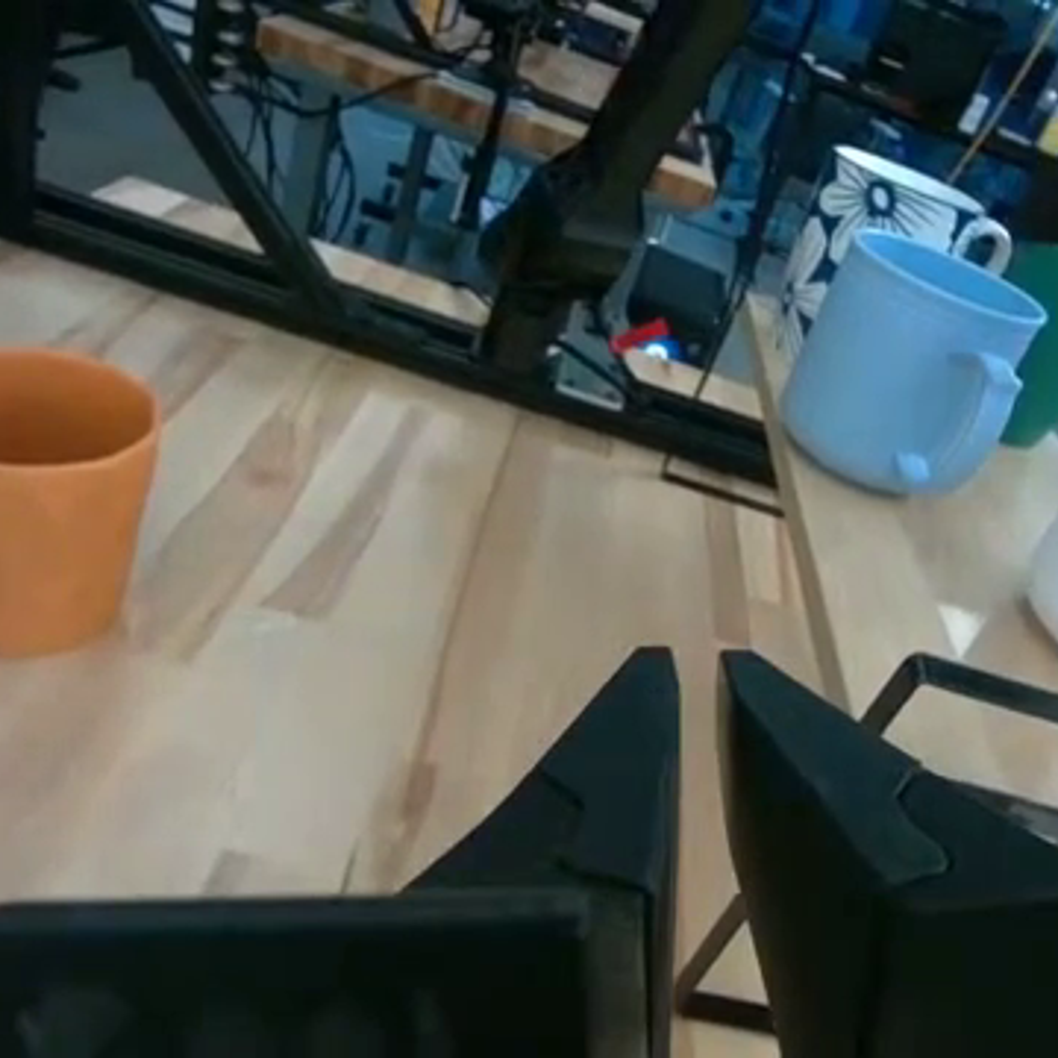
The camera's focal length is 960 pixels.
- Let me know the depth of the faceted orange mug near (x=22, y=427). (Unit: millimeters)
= 376
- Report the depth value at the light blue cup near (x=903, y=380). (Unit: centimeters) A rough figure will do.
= 37
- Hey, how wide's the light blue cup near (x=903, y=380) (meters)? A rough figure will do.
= 0.09
